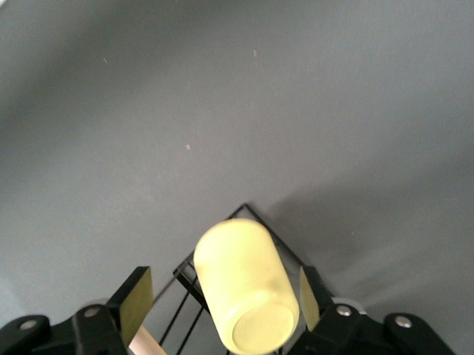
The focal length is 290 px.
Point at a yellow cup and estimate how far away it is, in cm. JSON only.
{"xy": [244, 285], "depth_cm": 17.2}
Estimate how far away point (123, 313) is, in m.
0.118
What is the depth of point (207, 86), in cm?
32.8
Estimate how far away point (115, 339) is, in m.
0.086
